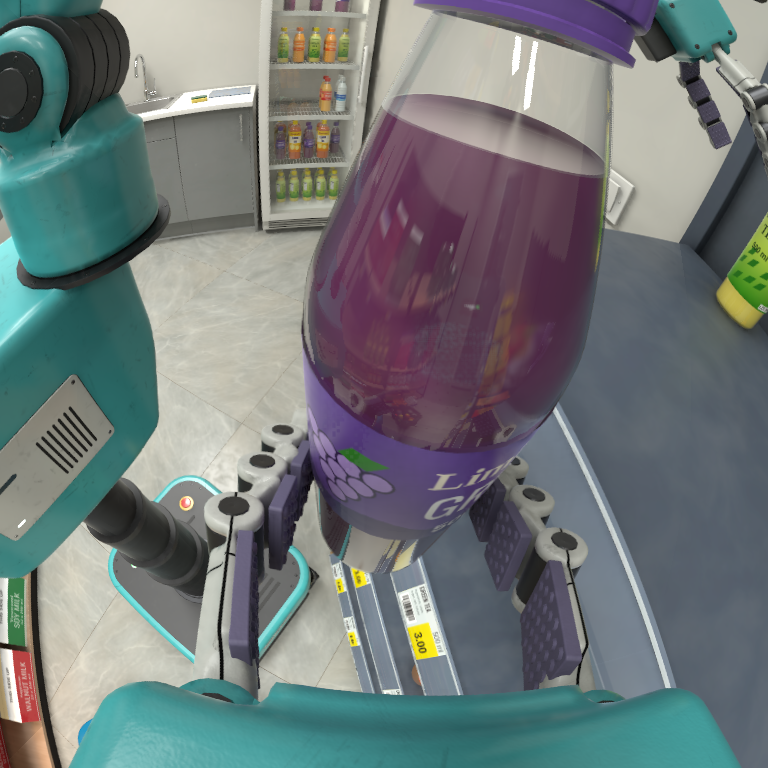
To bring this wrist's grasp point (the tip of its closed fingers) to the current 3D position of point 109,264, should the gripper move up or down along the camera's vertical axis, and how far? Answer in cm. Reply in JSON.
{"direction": "up", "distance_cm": 12.9}

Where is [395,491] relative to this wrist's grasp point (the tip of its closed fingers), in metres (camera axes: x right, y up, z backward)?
(-0.001, 0.008, 0.064)

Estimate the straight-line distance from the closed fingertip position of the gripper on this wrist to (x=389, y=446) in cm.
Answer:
8.1

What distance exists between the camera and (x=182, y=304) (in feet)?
6.249

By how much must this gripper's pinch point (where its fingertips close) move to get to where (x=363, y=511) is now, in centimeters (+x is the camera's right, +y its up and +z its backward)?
(-0.9, -0.3, 4.7)

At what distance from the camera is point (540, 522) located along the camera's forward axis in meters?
0.102

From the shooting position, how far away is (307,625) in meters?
1.104

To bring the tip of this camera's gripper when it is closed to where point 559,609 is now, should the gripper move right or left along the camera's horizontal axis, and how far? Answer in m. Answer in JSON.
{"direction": "right", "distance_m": 0.033}

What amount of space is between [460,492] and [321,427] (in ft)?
0.111

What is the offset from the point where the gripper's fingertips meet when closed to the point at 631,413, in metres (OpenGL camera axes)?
(0.141, 0.014, -0.050)

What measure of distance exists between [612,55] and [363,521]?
0.373ft

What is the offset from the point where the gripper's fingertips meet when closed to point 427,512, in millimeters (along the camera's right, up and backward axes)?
(7, -1, 55)

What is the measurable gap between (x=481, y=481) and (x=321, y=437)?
37mm

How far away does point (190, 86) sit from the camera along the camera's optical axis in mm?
1863

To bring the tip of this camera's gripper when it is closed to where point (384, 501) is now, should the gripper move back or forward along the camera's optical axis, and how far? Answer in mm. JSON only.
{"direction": "back", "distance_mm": 58}

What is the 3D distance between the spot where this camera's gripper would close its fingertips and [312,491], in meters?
1.338

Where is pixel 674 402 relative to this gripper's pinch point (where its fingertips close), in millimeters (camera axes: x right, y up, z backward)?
(187, 19, -61)

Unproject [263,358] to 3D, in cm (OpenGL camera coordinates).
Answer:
(-55.8, 11.8, -175.3)

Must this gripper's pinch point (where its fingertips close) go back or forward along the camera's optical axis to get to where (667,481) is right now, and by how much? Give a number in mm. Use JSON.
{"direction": "forward", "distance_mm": 24}

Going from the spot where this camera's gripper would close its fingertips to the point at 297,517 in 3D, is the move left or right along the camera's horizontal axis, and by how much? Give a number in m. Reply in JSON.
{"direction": "left", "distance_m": 0.032}
